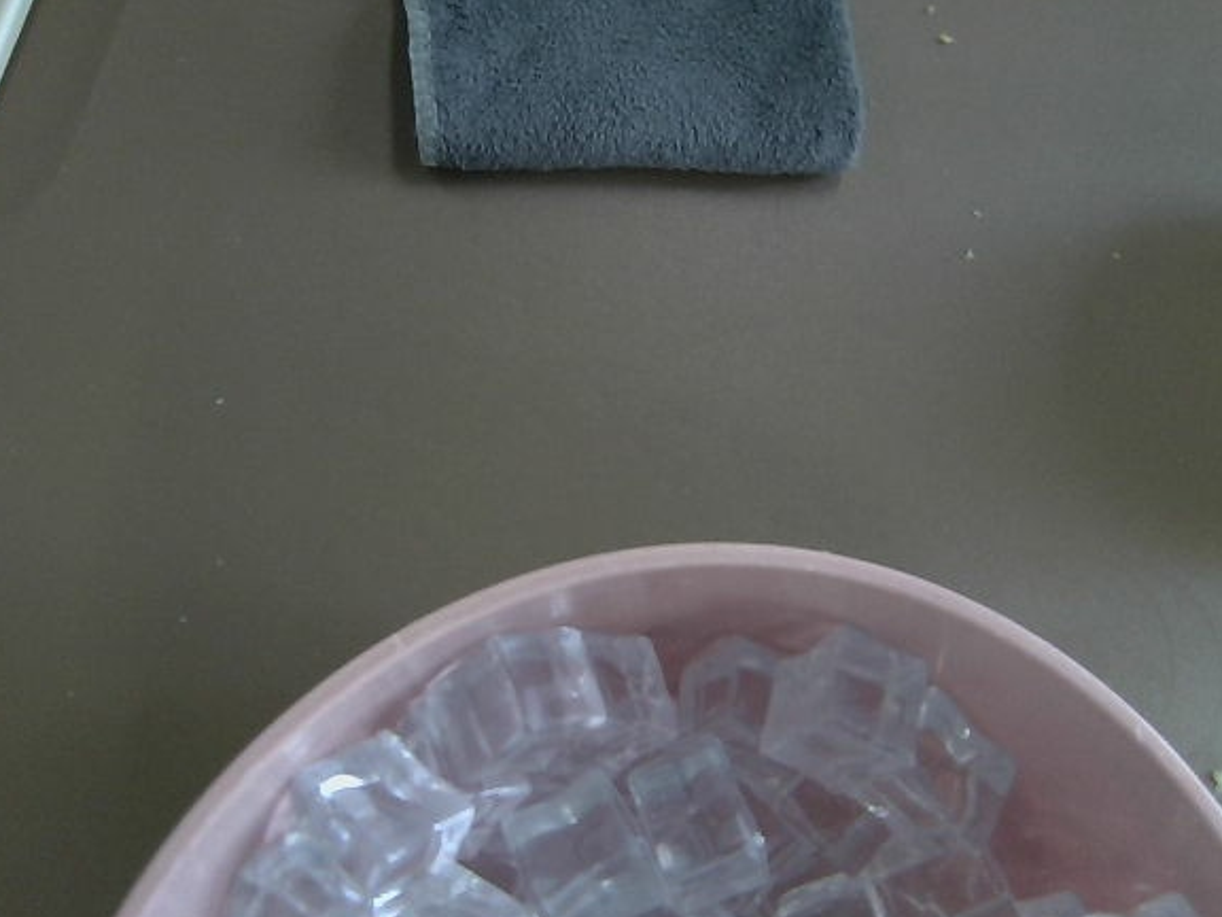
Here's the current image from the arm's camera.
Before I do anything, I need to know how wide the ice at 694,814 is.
20 mm.

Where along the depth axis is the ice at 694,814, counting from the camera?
193 mm.

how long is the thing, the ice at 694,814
32 mm.

